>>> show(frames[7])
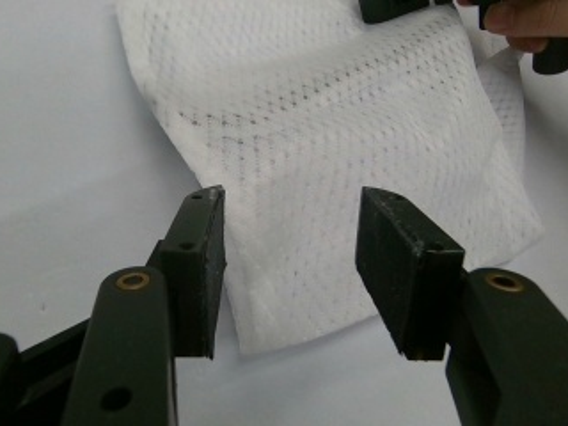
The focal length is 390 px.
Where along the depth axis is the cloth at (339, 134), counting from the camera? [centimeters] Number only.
19.8

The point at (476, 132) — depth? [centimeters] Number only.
23.9

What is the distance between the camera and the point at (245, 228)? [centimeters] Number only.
16.3

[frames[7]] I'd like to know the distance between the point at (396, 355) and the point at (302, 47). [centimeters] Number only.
17.3

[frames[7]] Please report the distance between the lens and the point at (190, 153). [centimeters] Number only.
16.5

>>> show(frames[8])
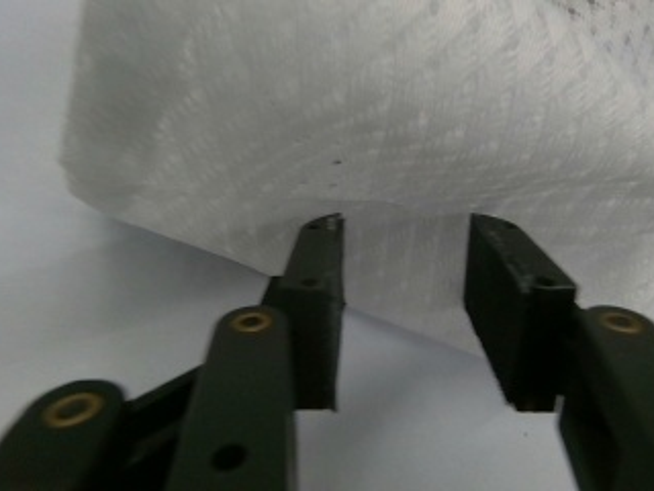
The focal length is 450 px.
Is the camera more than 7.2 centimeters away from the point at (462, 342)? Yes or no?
Yes

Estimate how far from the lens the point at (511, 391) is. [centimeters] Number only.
7.7

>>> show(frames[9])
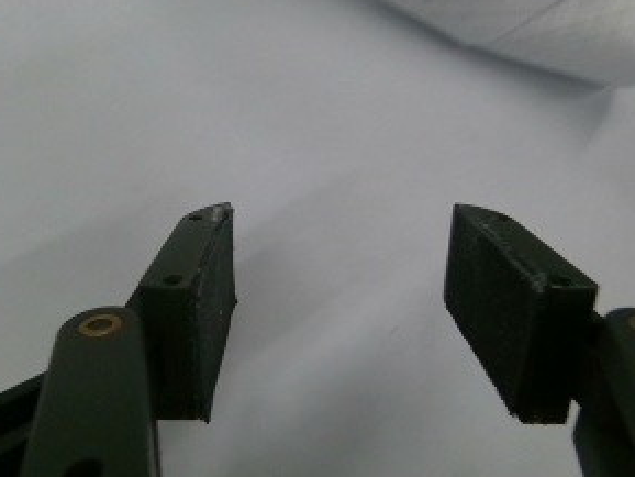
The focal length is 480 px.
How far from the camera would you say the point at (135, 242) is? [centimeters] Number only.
12.4

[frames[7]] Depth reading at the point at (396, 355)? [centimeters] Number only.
17.6

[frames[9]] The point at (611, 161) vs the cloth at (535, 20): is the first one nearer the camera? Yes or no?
No

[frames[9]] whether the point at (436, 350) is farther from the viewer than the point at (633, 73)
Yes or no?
No

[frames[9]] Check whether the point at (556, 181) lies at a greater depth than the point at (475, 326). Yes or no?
Yes

